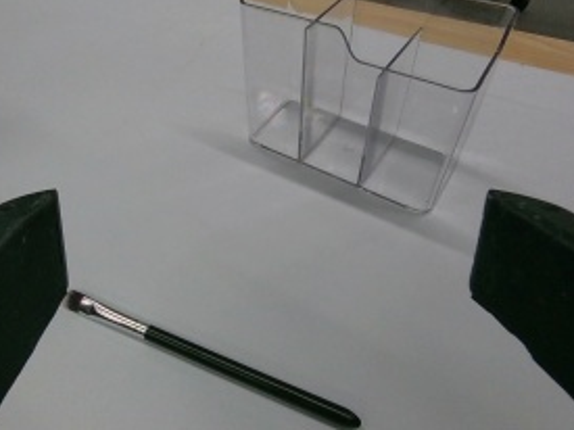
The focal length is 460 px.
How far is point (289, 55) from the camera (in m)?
0.25
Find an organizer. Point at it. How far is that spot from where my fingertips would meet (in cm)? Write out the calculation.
Where the fingertips would meet: at (262, 205), depth ~ 11.2 cm
Organizer: at (389, 115), depth ~ 23.1 cm
Forward = object depth - fingertip depth = 23.1 - 11.2 = 11.9 cm
Right of the fingertips ~ 7.4 cm
Down from the fingertips ~ -3.9 cm
Straight-line distance = sqrt(forward**2 + right**2 + down**2) = sqrt(11.9**2 + 7.4**2 + (-3.9)**2) = 14.5 cm
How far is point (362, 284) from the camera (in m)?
0.23
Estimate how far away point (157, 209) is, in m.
0.28
